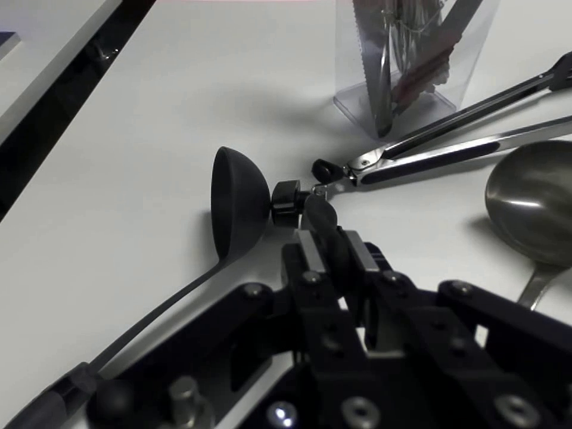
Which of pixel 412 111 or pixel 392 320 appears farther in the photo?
pixel 412 111

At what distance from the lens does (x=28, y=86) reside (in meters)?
0.48

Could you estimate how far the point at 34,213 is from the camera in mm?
371

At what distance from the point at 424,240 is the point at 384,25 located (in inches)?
6.89

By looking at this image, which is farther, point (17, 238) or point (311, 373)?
point (17, 238)

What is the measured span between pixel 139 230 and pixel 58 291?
0.264ft

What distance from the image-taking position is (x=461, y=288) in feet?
0.41

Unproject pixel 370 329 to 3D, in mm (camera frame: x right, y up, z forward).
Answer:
(26, -36, 132)

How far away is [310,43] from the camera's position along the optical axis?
52.6cm

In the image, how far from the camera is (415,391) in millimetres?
91

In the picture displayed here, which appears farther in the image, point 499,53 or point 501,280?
point 499,53

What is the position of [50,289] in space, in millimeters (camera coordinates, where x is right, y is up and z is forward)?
(-192, -61, 317)

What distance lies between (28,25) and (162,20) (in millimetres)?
204

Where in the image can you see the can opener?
(322, 214)

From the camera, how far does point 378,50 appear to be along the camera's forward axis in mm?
351

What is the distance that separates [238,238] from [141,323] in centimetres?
9.6

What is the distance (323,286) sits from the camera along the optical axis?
12.4 centimetres

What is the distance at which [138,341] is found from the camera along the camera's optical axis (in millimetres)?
286
